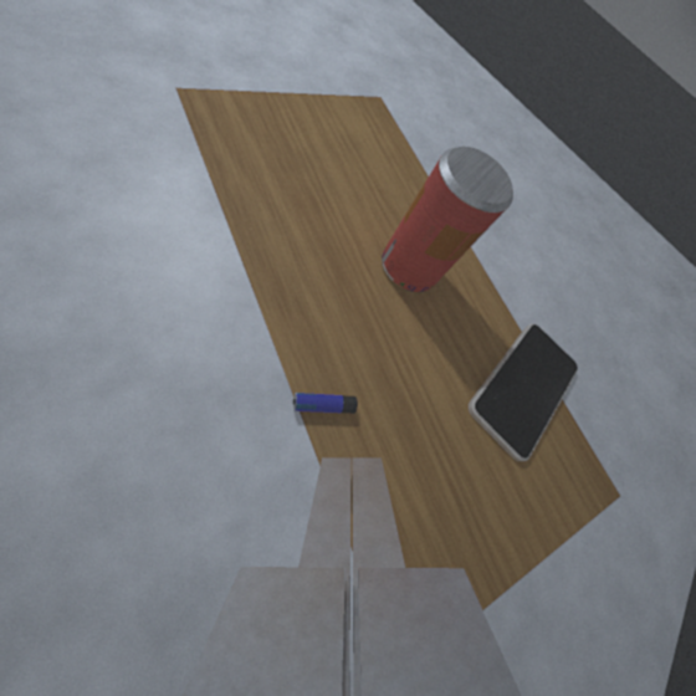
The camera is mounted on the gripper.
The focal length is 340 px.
Relative to the camera, the spot at (581,317) sits at a depth of 16.6 in.
Relative to the camera, the phone @ (523,392) sits at a depth of 13.3 in.
Relative to the camera, the can @ (446,218) sits at a depth of 10.4 in.
Relative to the camera, the spot at (39,613) sits at a depth of 7.3 in.
Relative to the camera, the spot at (189,368) sits at a depth of 10.2 in.
Relative to the camera, the spot at (467,320) sits at a depth of 14.3 in.
The estimated depth of the spot at (266,109) from the camera is 15.6 in.
The camera's distance to the battery @ (325,403) comes out to 10.4 in.
